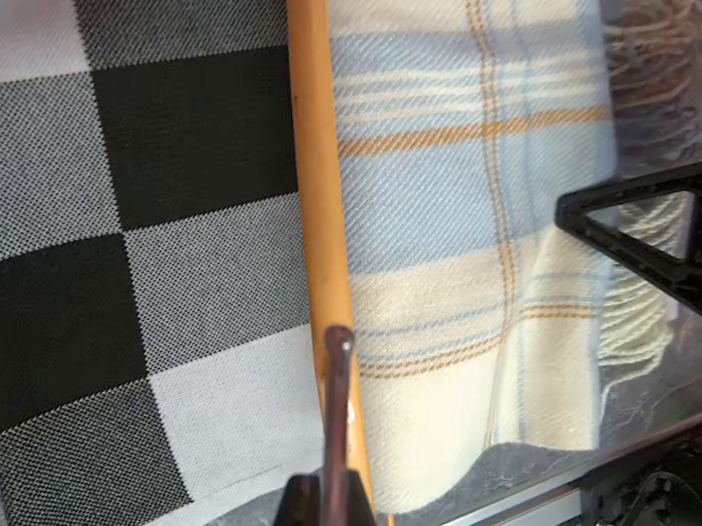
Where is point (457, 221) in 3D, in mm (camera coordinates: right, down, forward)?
(52, -20, 256)

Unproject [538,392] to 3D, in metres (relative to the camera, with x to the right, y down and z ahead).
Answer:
(0.106, 0.067, 0.309)

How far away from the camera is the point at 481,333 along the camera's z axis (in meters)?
0.267

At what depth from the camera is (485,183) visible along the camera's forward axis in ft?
0.857

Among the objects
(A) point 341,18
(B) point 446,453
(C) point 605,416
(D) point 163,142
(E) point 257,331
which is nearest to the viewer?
(A) point 341,18

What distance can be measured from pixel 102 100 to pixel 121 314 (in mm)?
100

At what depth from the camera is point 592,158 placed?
0.957 feet

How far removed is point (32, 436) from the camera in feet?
0.816

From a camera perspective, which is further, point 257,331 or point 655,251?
point 257,331

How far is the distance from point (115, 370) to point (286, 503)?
208 millimetres

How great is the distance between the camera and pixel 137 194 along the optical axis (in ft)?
0.820

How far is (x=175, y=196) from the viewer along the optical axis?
0.258 metres

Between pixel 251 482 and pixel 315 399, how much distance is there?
5.8cm

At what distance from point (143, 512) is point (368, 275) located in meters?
0.177

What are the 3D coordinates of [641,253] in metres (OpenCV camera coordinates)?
(0.139, -0.006, 0.257)

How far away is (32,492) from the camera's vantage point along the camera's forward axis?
25.3 cm

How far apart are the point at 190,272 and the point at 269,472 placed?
0.127 meters

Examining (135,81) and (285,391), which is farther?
(285,391)

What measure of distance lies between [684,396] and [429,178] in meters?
0.356

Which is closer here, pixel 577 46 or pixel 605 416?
pixel 577 46

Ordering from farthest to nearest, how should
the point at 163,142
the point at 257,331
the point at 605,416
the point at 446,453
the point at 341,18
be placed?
the point at 605,416 → the point at 257,331 → the point at 446,453 → the point at 163,142 → the point at 341,18

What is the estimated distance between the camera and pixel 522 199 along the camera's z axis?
273 millimetres

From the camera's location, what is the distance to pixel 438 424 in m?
0.263
